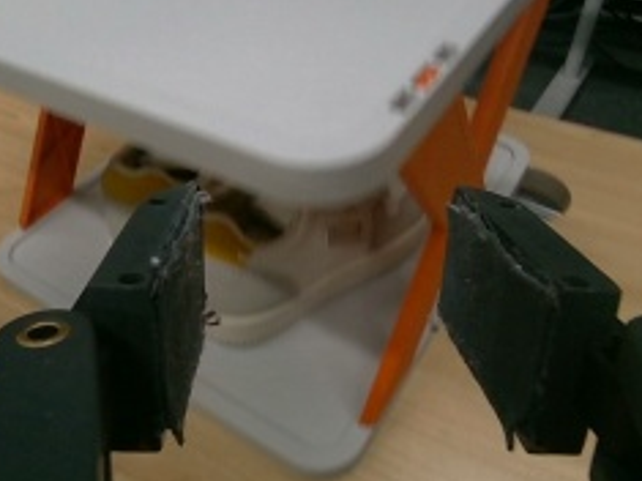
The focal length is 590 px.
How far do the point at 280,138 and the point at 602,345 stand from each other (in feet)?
0.273

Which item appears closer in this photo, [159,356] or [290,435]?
[159,356]

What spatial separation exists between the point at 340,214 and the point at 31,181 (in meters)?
0.188

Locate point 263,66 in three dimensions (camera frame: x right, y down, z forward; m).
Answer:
(-0.017, -0.051, 0.171)

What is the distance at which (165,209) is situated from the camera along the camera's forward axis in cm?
9.5

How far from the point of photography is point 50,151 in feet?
1.100

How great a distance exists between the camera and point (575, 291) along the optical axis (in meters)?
0.076

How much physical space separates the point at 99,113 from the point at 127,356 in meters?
0.101

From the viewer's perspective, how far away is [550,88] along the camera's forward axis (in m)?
1.556

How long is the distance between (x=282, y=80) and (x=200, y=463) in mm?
176

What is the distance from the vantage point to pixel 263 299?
26.6 cm

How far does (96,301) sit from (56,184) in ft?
1.014

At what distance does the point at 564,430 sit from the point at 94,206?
1.082ft

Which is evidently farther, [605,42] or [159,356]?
[605,42]

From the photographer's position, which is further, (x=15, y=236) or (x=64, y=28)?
(x=15, y=236)

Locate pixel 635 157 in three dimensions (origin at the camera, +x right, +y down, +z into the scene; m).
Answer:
(0.205, -0.055, 0.402)

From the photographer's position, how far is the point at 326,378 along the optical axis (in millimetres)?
277

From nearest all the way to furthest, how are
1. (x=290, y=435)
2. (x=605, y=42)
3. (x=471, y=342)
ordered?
(x=471, y=342) < (x=290, y=435) < (x=605, y=42)

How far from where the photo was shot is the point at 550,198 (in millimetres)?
363

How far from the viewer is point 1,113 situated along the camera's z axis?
0.447 m

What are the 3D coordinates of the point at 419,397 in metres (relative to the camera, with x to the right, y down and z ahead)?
(0.045, 0.073, 0.282)

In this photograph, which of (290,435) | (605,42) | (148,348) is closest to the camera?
(148,348)

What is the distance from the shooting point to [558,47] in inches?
68.70
